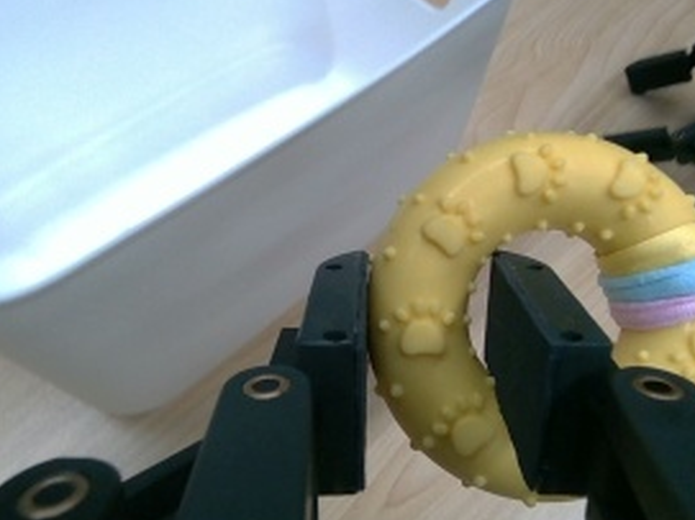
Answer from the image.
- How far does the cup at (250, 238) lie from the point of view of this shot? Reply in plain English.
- I can't tell, because I don't see any cup.
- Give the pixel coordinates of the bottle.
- I can't spot any bottle.
